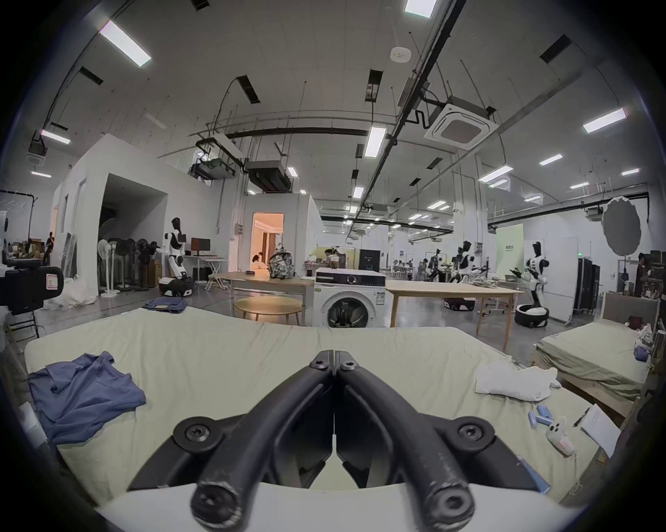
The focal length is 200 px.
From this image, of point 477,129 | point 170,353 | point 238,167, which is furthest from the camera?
point 238,167

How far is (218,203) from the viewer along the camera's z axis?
18.687 feet

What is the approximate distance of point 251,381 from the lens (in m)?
0.51

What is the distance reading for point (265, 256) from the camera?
685.9 centimetres

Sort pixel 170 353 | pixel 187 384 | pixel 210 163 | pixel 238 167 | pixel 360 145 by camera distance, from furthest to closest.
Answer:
1. pixel 360 145
2. pixel 238 167
3. pixel 210 163
4. pixel 170 353
5. pixel 187 384

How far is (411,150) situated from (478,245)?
4253 millimetres

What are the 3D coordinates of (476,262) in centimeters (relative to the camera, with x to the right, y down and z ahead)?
(484.2, -14.1, 550.8)

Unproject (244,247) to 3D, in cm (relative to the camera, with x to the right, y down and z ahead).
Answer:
(-311.7, -65.8, 645.7)

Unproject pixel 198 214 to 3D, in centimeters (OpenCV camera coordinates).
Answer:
(-410.8, -156.7, 498.9)

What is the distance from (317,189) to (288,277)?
305.15 inches

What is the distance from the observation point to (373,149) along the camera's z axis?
12.546ft

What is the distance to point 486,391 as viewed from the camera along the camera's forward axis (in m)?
0.41

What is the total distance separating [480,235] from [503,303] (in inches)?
114.77

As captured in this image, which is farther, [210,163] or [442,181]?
[442,181]

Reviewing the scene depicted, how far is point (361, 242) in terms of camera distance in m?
8.33

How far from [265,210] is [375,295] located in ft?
19.89

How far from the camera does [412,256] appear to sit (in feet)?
25.35

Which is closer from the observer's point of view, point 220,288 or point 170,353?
point 170,353

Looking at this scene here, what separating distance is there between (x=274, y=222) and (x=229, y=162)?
2678 millimetres

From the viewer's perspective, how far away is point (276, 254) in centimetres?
186.7

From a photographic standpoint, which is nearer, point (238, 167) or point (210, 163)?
point (210, 163)

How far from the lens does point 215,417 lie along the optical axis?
0.33 metres

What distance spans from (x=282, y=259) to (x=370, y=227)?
6946 mm
